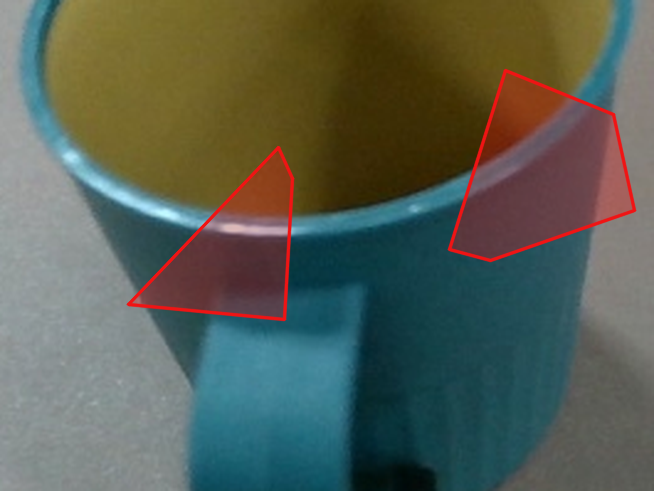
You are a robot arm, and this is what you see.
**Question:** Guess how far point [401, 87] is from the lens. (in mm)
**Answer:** 180

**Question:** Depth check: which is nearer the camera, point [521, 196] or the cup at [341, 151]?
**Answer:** point [521, 196]

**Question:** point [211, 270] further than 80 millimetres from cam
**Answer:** Yes.

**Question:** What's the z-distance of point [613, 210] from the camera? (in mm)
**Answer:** 220

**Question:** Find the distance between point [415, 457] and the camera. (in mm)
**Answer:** 154

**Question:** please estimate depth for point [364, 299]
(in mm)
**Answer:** 119

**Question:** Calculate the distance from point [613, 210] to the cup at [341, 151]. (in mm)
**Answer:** 71

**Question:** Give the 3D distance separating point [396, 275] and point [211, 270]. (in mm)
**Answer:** 23

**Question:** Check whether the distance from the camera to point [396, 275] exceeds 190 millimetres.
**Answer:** No.

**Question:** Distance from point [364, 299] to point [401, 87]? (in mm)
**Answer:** 71

